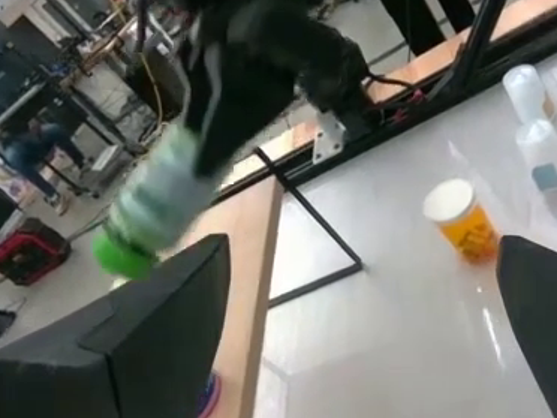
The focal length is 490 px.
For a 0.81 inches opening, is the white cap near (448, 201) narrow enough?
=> no
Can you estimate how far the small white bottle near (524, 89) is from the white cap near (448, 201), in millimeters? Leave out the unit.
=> 157
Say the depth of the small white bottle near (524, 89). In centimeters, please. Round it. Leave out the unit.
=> 47
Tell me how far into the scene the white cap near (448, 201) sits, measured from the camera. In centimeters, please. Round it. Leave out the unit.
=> 41
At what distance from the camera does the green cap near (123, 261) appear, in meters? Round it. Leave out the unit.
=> 0.31
